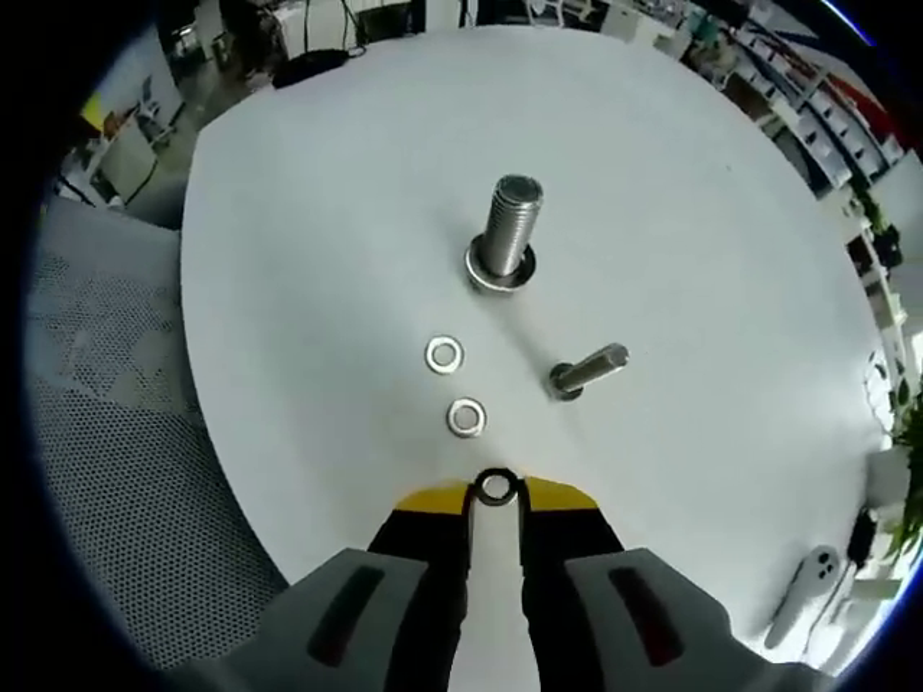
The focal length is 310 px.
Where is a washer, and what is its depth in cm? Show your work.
Position in the image: (443, 368)
Opposite edges: (443, 335), (443, 374)
Size in the image = 374 - 335 = 39 px
Physical size ≈ 2.0 cm
Distance from the camera = focal length · physical size / size in the image = 310 · 2.0 / 39 = 15.9 cm
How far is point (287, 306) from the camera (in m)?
0.15
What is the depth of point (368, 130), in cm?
20.0
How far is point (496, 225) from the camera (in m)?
0.12
